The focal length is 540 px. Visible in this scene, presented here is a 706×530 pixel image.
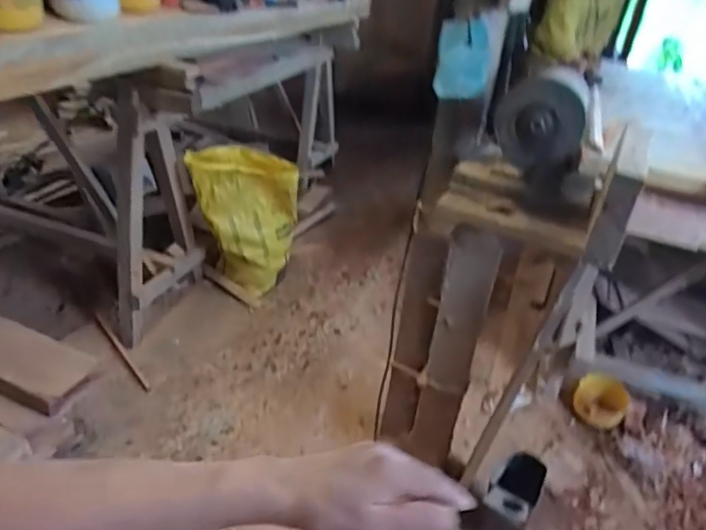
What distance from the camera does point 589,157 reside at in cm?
162.2

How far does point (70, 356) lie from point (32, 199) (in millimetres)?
1192

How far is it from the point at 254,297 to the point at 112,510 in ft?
5.592

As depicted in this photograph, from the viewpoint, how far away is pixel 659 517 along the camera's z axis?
5.157 ft

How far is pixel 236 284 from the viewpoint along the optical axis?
212.0 cm

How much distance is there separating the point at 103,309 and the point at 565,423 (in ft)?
5.371

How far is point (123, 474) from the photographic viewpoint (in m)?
0.371

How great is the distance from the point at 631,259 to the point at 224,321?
5.328ft

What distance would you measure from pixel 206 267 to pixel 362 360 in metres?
0.733

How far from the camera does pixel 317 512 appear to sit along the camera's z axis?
1.248 ft

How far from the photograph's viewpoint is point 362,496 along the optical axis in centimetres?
38.9

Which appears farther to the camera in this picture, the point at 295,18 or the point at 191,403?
the point at 295,18

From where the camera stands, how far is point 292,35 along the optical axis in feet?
7.082

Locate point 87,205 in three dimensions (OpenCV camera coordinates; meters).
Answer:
(-1.071, -0.241, 2.195)

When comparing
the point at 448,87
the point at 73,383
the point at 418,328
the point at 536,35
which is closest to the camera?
the point at 448,87

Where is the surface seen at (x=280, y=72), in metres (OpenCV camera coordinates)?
(-0.306, -0.810, 2.283)

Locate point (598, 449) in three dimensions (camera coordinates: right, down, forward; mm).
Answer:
(796, 599, 1765)

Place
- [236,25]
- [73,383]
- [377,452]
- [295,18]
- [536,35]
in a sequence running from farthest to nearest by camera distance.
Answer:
[536,35]
[295,18]
[236,25]
[73,383]
[377,452]

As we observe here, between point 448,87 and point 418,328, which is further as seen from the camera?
point 418,328

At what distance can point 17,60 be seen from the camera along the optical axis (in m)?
1.018

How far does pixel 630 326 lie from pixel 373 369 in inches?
42.27

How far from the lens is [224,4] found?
5.862ft

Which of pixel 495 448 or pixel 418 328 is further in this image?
pixel 495 448
